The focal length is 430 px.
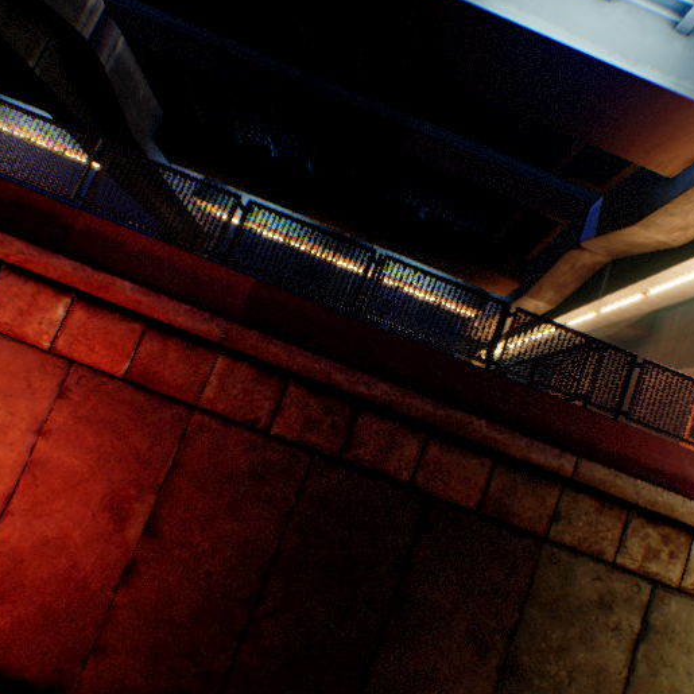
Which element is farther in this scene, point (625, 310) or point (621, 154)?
point (625, 310)

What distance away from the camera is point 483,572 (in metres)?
6.61

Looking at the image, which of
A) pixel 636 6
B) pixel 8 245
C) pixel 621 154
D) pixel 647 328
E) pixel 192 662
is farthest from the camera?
pixel 647 328

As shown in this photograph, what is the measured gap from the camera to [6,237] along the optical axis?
718cm

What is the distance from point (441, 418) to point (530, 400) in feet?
5.65

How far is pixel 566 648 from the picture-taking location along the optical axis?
6.44 m

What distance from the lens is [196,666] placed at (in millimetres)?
6411

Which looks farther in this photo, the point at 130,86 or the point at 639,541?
the point at 130,86

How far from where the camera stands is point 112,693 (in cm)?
634

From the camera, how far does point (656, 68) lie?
8562 mm

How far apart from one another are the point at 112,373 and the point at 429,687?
698 cm

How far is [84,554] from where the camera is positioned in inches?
262

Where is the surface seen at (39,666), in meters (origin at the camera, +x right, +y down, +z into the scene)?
(-4.48, 4.71, 6.40)

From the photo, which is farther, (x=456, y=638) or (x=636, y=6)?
(x=636, y=6)

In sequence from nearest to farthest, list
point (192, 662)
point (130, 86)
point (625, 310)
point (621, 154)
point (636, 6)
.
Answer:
point (192, 662) < point (636, 6) < point (621, 154) < point (625, 310) < point (130, 86)

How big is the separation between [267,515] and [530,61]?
410 inches

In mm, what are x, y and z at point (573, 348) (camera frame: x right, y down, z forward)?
(4054, 44, 7419)

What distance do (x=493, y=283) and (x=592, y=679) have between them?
1666 centimetres

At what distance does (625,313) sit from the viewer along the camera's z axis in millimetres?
14711

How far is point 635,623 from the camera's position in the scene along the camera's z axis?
21.3ft

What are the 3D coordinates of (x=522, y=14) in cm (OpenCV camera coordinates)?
(349, -654, 869)

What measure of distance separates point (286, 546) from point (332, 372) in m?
2.82

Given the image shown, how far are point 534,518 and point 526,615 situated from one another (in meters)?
1.54
